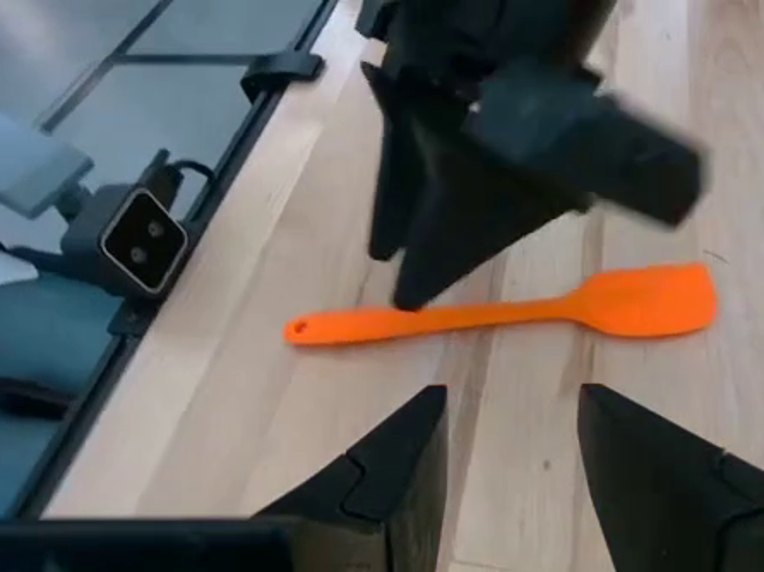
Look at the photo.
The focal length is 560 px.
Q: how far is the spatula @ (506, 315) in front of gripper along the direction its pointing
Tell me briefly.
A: Close to 16cm.
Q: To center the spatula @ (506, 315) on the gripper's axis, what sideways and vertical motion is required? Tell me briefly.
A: Go 1cm right and 4cm down.
